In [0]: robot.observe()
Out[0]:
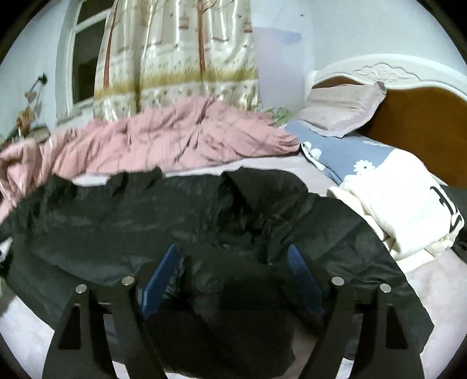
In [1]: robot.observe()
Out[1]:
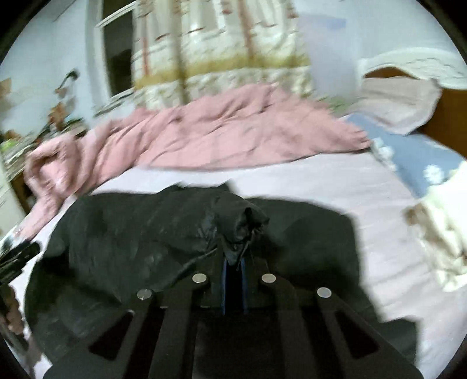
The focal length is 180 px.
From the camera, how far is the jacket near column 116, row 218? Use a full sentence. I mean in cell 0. The range from the camera to the jacket near column 116, row 218 is 30.2 centimetres.
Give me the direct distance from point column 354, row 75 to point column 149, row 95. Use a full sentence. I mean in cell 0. Point column 354, row 75 and point column 149, row 95 are 127.9 centimetres apart.
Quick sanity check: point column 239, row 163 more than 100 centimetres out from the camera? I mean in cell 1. no
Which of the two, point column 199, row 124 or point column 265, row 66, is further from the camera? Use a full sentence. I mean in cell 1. Comparing how far point column 199, row 124 and point column 265, row 66 are from the camera, the farther is point column 265, row 66.
